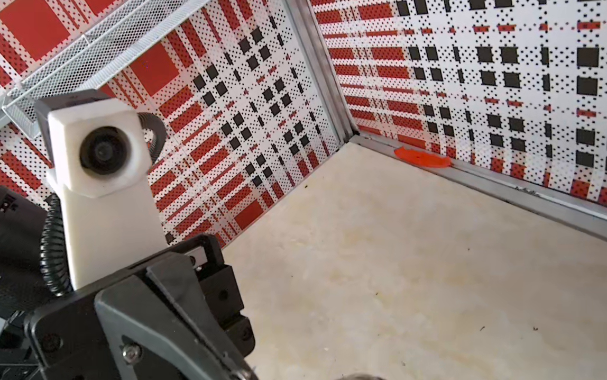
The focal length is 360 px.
what depth is the spot at pixel <325, 317> at
51.9 cm

Can you tell me whether the spot at pixel <195, 179> or the spot at pixel <496, 300> is closer to the camera?
the spot at pixel <496, 300>

Out of the spot at pixel <366, 303> and the spot at pixel <141, 319>, which one is the farther away?
the spot at pixel <366, 303>

Is the camera more than 5 cm away from the spot at pixel <216, 341>? Reply YES or NO.
YES

How far is the spot at pixel <549, 152> from where the picture was taken?
54.8 cm

what is distance between the spot at pixel <549, 152> and the spot at pixel <366, 303>
30.8 cm

Next, the distance between the spot at pixel <325, 317> and the spot at pixel <195, 179>.
38.0 cm

